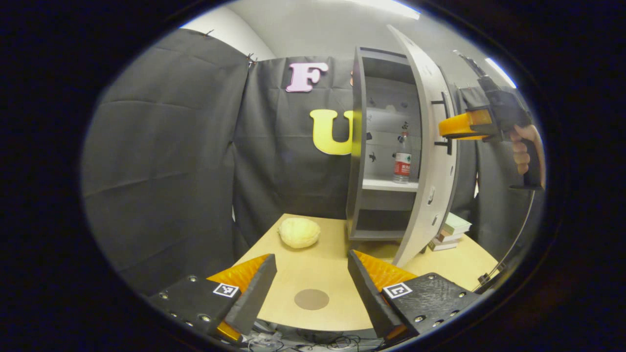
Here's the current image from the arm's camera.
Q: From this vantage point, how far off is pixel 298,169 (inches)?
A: 32.6 inches.
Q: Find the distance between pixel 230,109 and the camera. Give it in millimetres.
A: 803 millimetres.
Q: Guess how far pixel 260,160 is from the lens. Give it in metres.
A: 0.838 metres.
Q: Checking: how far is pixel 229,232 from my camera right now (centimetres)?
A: 91.8 centimetres.
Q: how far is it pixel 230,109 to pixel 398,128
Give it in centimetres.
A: 94.5 centimetres.
